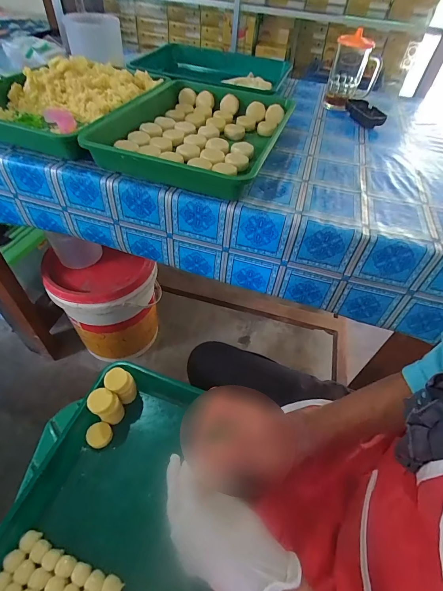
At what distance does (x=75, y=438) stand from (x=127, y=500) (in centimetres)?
12.5

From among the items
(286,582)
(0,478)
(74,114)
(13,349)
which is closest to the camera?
(286,582)

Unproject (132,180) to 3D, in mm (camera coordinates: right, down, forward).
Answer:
(-135, -173, 466)

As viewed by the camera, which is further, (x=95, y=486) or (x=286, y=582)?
(x=95, y=486)

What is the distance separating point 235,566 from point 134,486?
0.255 m

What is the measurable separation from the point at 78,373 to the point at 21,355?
0.730 feet

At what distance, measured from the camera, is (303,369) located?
3.699ft

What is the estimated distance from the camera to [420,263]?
0.418 m

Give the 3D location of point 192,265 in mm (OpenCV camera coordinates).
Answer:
(-51, -53, 543)

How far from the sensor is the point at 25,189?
1.702ft

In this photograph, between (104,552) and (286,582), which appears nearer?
(286,582)

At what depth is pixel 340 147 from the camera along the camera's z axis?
0.600m

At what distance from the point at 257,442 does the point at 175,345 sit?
2.714 ft

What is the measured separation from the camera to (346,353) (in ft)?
3.481

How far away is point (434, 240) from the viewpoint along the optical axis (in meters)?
0.415

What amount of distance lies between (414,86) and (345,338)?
113.4 cm

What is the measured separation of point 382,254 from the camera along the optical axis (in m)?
0.426

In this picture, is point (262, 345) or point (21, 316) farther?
point (262, 345)

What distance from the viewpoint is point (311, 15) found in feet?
3.744

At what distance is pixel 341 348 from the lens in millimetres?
1058

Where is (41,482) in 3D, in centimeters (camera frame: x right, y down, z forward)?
(-26.3, 27.3, 45.1)

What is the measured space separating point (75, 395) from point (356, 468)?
0.877m

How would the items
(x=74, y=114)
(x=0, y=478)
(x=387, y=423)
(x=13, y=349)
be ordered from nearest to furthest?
(x=387, y=423), (x=74, y=114), (x=0, y=478), (x=13, y=349)
